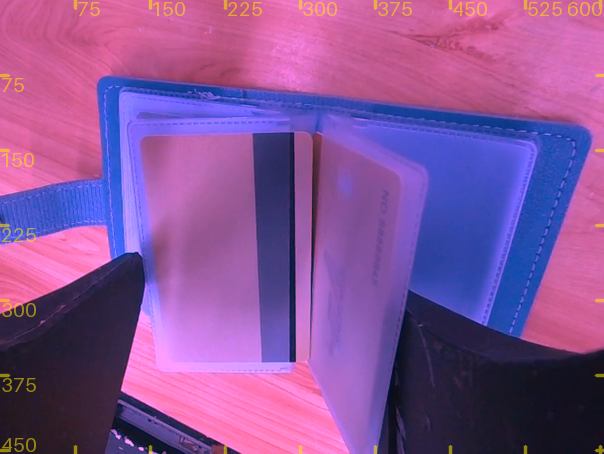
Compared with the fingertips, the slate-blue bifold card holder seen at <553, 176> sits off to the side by 9.0 cm to the right.
